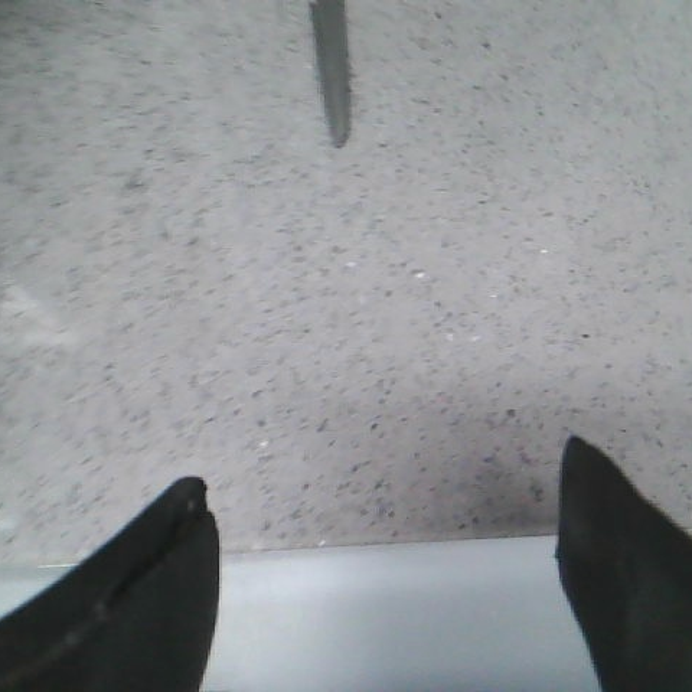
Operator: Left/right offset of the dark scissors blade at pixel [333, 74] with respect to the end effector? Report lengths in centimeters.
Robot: left 2.5
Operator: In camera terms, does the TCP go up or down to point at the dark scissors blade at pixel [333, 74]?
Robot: up
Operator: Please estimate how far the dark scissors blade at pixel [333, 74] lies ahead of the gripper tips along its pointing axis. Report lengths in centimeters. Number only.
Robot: 23.6
